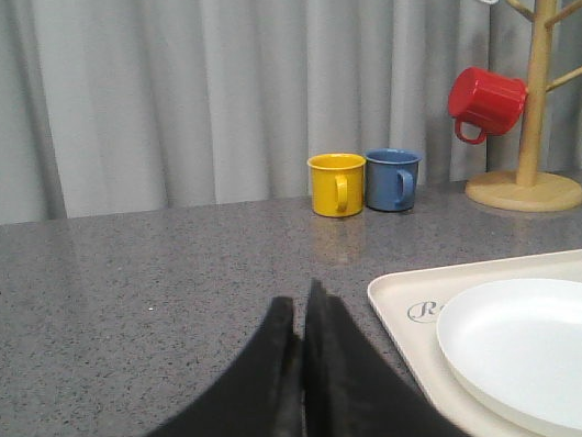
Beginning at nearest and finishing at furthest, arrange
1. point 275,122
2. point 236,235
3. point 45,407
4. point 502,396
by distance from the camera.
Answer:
point 502,396 → point 45,407 → point 236,235 → point 275,122

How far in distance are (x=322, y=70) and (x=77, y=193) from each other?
367mm

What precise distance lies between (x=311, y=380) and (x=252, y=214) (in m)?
0.623

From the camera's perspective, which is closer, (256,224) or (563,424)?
(563,424)

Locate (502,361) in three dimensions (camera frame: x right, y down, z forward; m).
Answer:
(0.152, 0.103, 0.387)

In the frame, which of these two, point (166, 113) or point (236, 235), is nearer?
point (236, 235)

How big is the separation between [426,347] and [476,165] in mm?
467

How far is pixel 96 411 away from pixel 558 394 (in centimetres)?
30.7

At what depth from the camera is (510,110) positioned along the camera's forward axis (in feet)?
2.136

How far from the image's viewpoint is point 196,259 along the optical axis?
0.595m

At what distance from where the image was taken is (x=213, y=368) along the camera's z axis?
1.331 ft

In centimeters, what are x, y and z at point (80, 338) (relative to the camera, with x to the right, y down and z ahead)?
(-17.4, 10.0, 45.7)

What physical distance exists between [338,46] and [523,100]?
0.246 metres

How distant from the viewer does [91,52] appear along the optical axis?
67.5cm

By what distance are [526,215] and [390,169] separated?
0.178m

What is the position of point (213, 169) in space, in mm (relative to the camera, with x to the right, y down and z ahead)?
(-109, -69, 761)

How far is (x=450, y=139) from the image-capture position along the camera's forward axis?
80.1 cm

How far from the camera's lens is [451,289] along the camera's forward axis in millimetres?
492

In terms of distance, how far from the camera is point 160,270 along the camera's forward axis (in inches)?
22.53

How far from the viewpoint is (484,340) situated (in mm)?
411

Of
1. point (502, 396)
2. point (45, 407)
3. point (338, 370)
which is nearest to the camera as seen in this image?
point (338, 370)

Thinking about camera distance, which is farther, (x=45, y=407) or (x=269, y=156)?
(x=269, y=156)

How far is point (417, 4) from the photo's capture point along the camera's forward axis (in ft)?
2.321
